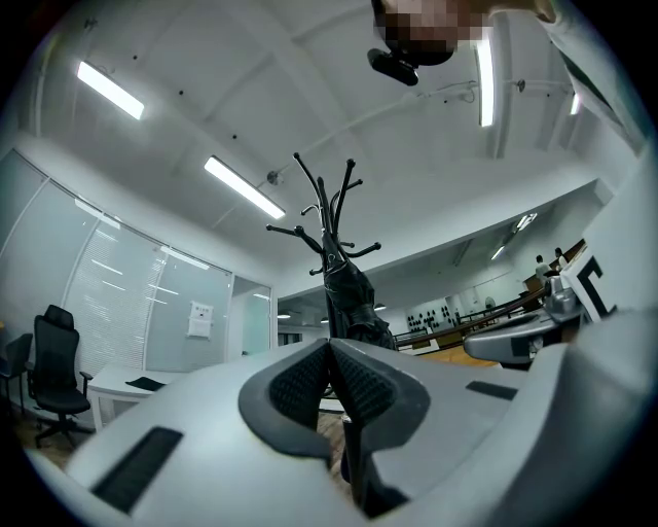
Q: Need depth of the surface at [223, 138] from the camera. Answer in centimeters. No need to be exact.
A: about 178 centimeters
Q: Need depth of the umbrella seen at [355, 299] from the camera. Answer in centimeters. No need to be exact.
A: about 30 centimeters
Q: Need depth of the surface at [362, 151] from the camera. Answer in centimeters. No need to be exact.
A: about 240 centimeters
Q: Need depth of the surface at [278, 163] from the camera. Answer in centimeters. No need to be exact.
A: about 240 centimeters
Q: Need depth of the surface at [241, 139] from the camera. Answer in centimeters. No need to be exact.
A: about 189 centimeters
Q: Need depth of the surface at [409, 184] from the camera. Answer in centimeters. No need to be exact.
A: about 293 centimeters
